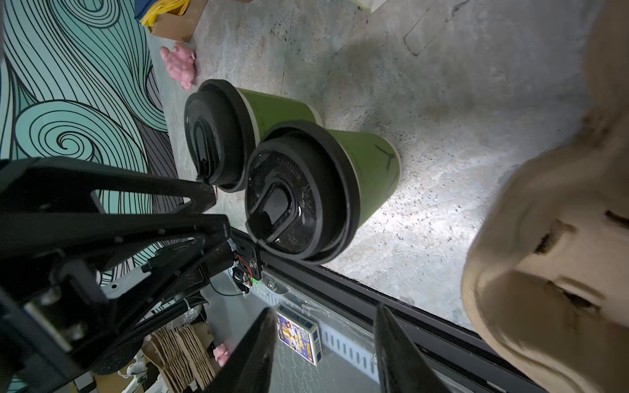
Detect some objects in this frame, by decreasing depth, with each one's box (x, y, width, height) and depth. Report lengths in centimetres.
1. brown cardboard stack: [142, 325, 74, 68]; 71.9 cm
2. pink figurine: [213, 344, 16, 23]; 67.1 cm
3. pink figurine: [160, 42, 36, 48]; 38.6 cm
4. brown cardboard box: [148, 0, 59, 43]; 36.8 cm
5. green paper coffee cup: [184, 80, 138, 112]; 16.4 cm
6. green paper coffee cup: [245, 121, 156, 143]; 11.6 cm

